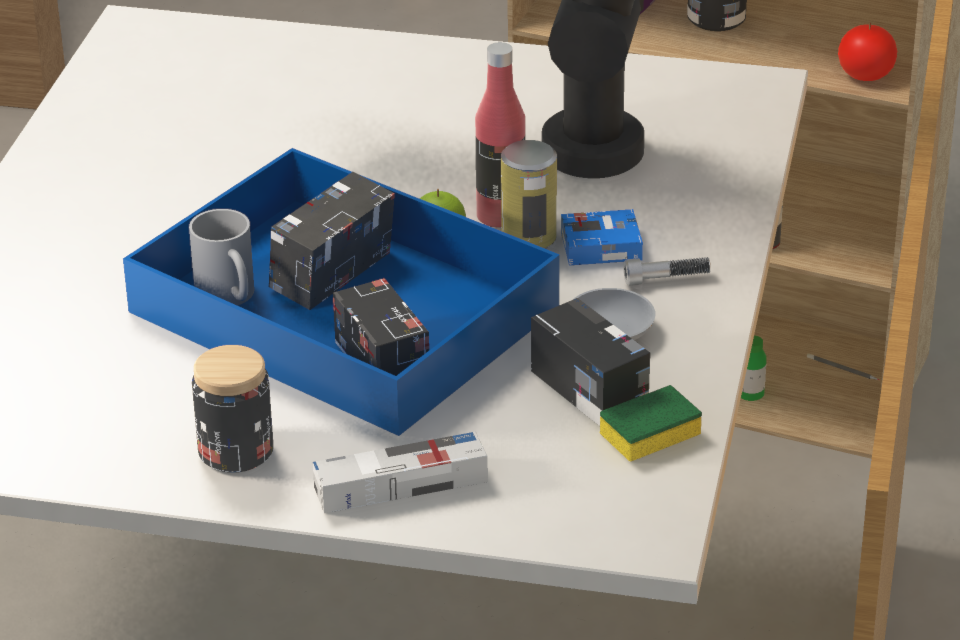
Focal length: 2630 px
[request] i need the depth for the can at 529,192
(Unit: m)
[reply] 3.09 metres
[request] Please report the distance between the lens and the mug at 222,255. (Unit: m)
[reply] 3.01 metres
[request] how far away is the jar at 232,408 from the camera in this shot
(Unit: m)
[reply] 2.75 metres
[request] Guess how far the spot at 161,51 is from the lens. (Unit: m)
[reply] 3.55 metres
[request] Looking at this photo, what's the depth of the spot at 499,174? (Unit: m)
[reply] 3.14 metres
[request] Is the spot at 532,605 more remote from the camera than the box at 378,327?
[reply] Yes
